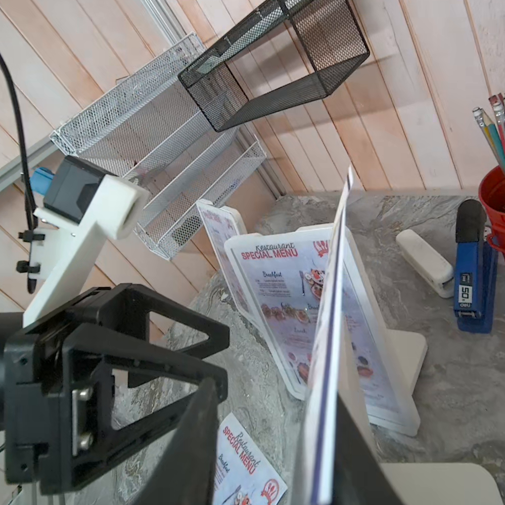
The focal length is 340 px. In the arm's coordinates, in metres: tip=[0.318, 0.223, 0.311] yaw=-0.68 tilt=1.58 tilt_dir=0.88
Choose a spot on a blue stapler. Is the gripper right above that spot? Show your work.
Blue stapler: at (471, 271)
Where the gripper would land: below the picture
Gap right in the picture ≈ 0.115 m
Gap up in the picture ≈ 0.256 m
Picture right, in the arm's axes = (cos(yaw), sin(yaw)) = (cos(-0.68), sin(-0.68)) = (0.778, -0.629)
Picture up, in the arm's axes = (-sin(yaw), cos(yaw)) = (0.629, 0.778)
Move = gap right × picture right + gap up × picture up = 0.115 × (0.778, -0.629) + 0.256 × (0.629, 0.778) = (0.250, 0.127) m
New position = tip + move = (0.318, 0.223) + (0.250, 0.127) = (0.568, 0.350) m
Length of the move = √(0.250² + 0.127²) = 0.280 m
Lined up (within 0.02 m)? 0.280 ≥ 0.02, so no
